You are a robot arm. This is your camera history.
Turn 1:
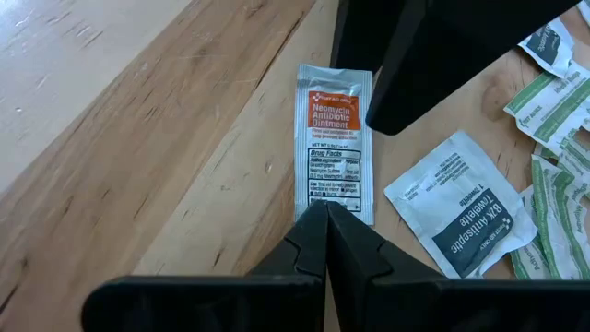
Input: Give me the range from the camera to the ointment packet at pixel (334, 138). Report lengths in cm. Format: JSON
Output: {"answer_cm": 9.4}
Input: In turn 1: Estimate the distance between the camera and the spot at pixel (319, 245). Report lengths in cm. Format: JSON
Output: {"answer_cm": 7.2}
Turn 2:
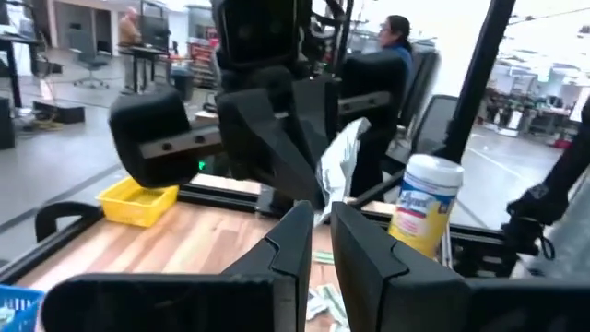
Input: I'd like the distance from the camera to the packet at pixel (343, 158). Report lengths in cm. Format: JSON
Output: {"answer_cm": 13.8}
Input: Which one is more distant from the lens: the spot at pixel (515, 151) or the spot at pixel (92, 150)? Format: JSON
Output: {"answer": "spot at pixel (515, 151)"}
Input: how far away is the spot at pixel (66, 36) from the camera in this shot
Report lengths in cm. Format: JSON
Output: {"answer_cm": 449.6}
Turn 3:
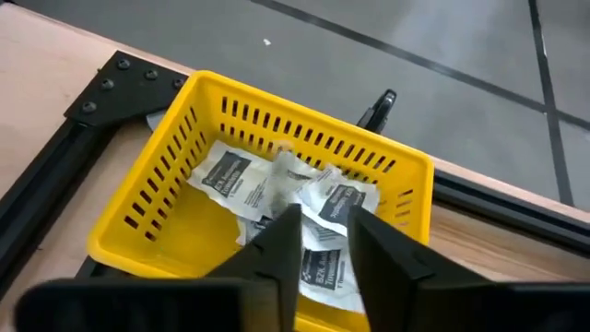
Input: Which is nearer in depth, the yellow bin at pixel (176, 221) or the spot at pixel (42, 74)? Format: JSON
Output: {"answer": "yellow bin at pixel (176, 221)"}
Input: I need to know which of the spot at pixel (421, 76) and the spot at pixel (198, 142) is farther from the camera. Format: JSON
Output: {"answer": "spot at pixel (421, 76)"}
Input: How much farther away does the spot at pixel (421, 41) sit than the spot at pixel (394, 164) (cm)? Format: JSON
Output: {"answer_cm": 153.3}
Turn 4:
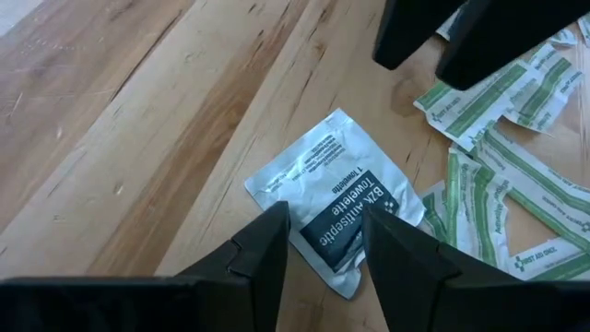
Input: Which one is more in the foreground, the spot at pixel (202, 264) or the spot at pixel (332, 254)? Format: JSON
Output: {"answer": "spot at pixel (202, 264)"}
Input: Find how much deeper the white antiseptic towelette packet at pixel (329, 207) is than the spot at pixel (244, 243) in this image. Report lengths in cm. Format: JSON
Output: {"answer_cm": 3.3}
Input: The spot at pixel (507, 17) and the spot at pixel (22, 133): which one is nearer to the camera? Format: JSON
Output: {"answer": "spot at pixel (507, 17)"}
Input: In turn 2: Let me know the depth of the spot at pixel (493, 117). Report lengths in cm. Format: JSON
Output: {"answer_cm": 491.8}
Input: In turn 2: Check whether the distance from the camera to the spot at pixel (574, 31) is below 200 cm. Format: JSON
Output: {"answer": false}
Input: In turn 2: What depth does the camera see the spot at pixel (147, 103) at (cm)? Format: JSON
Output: {"answer_cm": 17.4}
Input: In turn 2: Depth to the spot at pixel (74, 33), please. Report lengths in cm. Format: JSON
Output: {"answer_cm": 452.5}
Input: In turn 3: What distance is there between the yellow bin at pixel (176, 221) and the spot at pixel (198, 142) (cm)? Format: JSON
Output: {"answer_cm": 5.1}
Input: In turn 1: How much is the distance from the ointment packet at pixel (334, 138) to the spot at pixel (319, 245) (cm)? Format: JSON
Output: {"answer_cm": 3.6}
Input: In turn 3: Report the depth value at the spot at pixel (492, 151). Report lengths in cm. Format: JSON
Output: {"answer_cm": 145.7}
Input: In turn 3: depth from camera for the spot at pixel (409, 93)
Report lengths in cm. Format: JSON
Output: {"answer_cm": 151.2}
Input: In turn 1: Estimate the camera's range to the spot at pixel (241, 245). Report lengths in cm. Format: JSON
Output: {"answer_cm": 7.9}
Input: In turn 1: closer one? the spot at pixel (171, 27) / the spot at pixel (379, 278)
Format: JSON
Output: {"answer": "spot at pixel (379, 278)"}
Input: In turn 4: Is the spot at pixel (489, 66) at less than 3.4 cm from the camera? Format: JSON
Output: {"answer": false}
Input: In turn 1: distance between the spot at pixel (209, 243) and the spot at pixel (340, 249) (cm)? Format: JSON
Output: {"answer_cm": 3.4}
